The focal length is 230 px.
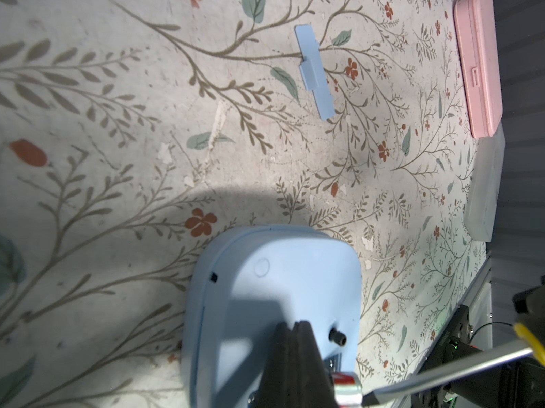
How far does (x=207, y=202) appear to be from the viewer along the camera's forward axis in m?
0.12

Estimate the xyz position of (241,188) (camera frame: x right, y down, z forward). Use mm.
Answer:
(-16, -8, 127)

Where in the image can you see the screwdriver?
[459, 371]

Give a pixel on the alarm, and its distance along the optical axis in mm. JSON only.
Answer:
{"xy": [274, 279], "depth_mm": 91}

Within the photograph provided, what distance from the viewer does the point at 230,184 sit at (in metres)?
0.12

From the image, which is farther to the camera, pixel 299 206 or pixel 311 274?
pixel 299 206

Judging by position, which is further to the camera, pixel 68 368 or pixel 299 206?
pixel 299 206

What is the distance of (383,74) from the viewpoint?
0.20 m

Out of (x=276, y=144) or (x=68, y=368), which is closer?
(x=68, y=368)

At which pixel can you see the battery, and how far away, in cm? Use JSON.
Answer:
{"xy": [347, 385], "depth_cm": 9.5}

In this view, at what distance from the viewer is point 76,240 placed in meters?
0.09

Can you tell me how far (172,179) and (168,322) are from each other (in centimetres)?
6.1

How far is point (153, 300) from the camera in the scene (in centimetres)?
10.4

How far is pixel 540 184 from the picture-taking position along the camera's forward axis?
1.283 feet

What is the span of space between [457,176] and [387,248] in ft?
0.73

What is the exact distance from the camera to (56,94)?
8.6 cm

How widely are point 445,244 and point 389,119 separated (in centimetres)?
20.8

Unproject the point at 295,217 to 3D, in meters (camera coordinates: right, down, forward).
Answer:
(0.015, 0.008, 0.149)

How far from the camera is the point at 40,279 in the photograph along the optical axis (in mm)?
85

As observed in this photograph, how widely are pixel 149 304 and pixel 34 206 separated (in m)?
0.05
